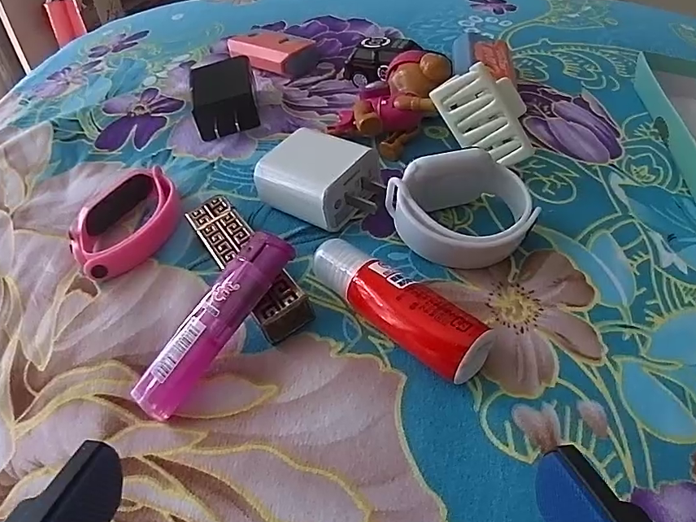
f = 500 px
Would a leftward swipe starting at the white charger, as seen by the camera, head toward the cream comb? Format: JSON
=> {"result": "no"}
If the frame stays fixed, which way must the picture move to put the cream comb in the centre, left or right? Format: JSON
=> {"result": "left"}
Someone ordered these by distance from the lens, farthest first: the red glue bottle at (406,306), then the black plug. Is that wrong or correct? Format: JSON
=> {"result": "wrong"}
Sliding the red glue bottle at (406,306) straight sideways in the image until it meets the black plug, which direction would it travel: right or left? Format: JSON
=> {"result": "left"}
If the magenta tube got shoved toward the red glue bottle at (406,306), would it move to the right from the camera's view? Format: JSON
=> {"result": "yes"}
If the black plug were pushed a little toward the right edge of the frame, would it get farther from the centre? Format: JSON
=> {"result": "no"}
